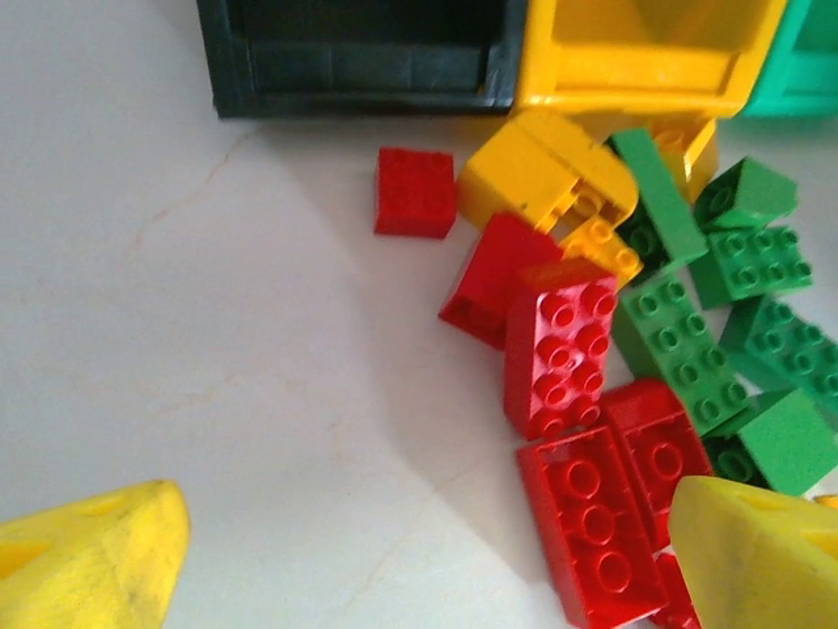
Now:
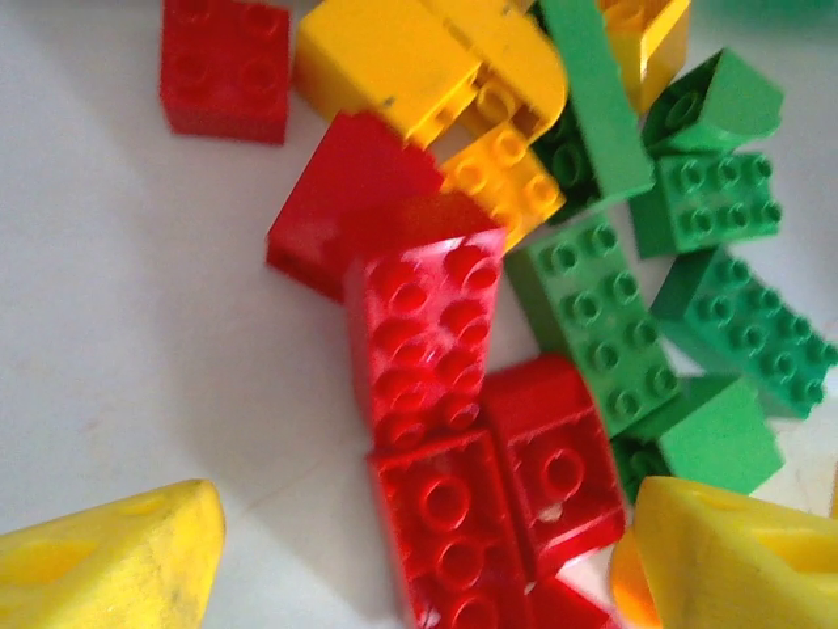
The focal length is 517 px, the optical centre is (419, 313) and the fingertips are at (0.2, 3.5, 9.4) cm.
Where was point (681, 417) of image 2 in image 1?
[755, 418]
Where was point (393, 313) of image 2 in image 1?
[550, 331]
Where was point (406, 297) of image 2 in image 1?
[560, 318]
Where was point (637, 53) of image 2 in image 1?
[682, 164]
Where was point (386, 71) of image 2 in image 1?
[521, 186]
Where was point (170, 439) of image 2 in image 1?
[383, 436]
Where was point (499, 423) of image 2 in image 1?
[615, 421]
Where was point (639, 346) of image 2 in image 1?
[713, 367]
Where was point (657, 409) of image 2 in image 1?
[734, 416]
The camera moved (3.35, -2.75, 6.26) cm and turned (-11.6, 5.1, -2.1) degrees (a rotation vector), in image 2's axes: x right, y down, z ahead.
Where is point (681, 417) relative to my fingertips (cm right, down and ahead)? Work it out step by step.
In image 1: (755, 418)
Lens distortion: small
Corrected for the turn = (755, 418) rotated by (11.6, -5.1, 2.1) degrees = (685, 320)
Disparity in y = 320 - 417 = -97 px
Pixels from centre = 320 - 313 = 7 px
Depth = (focal length * move down - pixels from centre * move ahead) / disparity = (517 * (-2.75) - 7 * 6.26) / (-97) = (-1421.75 - 43.82) / (-97) = -1465.57 / (-97) = 15.1 cm
Right of the camera = (x - centre x) * depth / focal length = (681 - 419) * 15.1 / 517 = 7.7 cm
Down from the camera = (y - centre y) * depth / focal length = (417 - 313) * 15.1 / 517 = 3.0 cm
Offset = (right, down, depth) - fingertips = (7.7, 3.0, 15.1) - (0.2, 3.5, 9.4) = (7.5, -0.5, 5.7) cm
Between the fingers? no
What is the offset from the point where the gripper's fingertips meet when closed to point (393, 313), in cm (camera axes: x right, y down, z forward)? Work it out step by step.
In image 1: (550, 331)
Lens distortion: small
Corrected for the turn = (550, 331) rotated by (11.6, -5.1, 2.1) degrees = (504, 230)
Disparity in x = 504 - 393 = 111 px
Pixels from centre = 504 - 419 = 85 px
Depth = (focal length * move right - pixels from centre * move ahead) / disparity = (517 * 3.35 - 85 * 6.26) / 111 = (1731.95 - 532.1) / 111 = 1199.85 / 111 = 10.8 cm
Right of the camera = (x - centre x) * depth / focal length = (393 - 419) * 10.8 / 517 = -0.5 cm
Down from the camera = (y - centre y) * depth / focal length = (313 - 313) * 10.8 / 517 = 0.0 cm
Offset = (right, down, depth) - fingertips = (-0.5, 0.0, 10.8) - (0.2, 3.5, 9.4) = (-0.7, -3.5, 1.4) cm
Between the fingers? no
